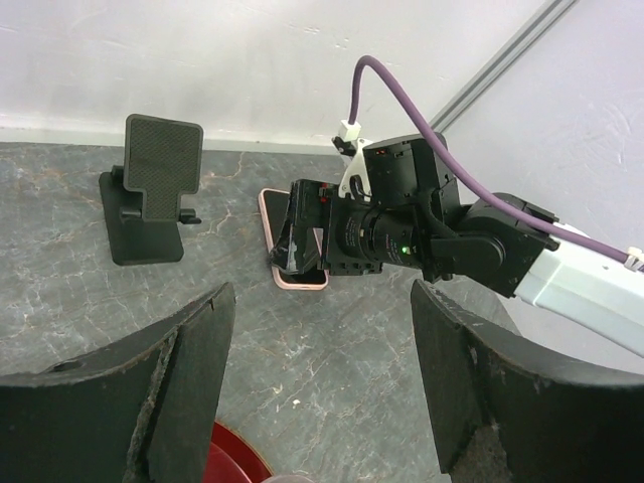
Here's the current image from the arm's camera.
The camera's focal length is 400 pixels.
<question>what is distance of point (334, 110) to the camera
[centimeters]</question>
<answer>approx. 65.9 cm</answer>
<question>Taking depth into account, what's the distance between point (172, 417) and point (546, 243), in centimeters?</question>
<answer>approx. 27.6 cm</answer>
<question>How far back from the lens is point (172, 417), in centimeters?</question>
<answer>approx. 8.9 cm</answer>
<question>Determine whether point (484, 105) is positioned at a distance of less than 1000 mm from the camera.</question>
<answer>yep</answer>
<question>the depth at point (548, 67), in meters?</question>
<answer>approx. 0.687 m</answer>
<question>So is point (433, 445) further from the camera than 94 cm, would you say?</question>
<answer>nope</answer>
